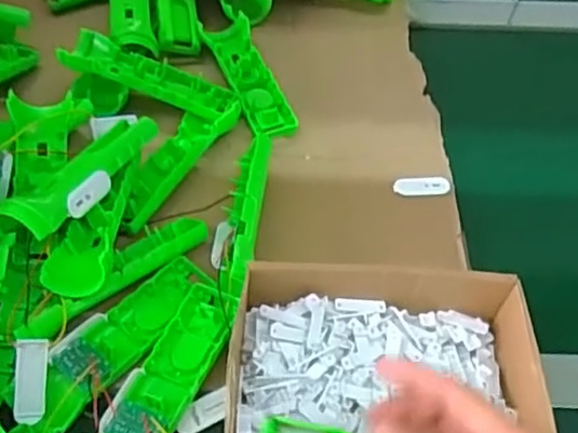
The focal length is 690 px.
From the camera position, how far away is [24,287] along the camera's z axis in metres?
0.492

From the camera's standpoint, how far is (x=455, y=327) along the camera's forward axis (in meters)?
0.490

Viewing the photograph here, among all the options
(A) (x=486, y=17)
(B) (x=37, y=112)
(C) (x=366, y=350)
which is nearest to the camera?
(C) (x=366, y=350)

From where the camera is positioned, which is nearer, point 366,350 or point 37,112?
point 366,350

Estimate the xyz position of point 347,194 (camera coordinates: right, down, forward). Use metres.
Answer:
(0.053, -0.019, 0.618)

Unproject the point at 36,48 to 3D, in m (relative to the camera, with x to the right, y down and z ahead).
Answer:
(-0.265, -0.176, 0.723)

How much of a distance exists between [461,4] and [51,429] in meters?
0.638

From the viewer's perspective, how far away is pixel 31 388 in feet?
1.536

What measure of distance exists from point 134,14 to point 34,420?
431 mm

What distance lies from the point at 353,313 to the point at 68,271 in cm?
20.9

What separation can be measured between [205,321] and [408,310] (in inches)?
5.82

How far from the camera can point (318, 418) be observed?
17.60 inches

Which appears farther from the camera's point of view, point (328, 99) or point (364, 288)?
point (328, 99)

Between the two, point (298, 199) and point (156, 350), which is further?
point (298, 199)

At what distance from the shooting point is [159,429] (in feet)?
1.448

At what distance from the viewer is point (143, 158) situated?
0.608 meters

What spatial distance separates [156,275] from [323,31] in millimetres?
360

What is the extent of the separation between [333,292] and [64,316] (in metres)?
0.193

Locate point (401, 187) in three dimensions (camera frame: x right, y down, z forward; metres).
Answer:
(0.101, -0.026, 0.618)

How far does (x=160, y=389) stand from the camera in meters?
0.467

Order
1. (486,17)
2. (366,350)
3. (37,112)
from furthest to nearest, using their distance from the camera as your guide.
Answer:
(486,17) → (37,112) → (366,350)

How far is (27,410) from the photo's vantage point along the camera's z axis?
46.6 centimetres

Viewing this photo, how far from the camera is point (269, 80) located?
0.684m
